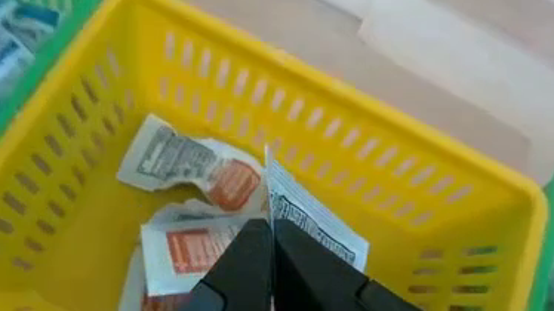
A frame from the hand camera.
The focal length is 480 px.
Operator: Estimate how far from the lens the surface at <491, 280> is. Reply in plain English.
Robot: I'd say 15 cm.
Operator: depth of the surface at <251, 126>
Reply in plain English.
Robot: Approximately 19 cm.
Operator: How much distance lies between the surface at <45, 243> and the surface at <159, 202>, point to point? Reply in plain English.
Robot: Estimated: 4 cm.
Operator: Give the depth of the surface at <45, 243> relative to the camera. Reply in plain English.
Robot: Approximately 16 cm.
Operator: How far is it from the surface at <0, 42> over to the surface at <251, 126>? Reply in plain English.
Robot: Around 10 cm, point to point.
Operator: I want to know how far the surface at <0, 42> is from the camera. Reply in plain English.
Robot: Roughly 17 cm from the viewpoint.
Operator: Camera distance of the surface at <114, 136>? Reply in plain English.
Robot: Maybe 18 cm.
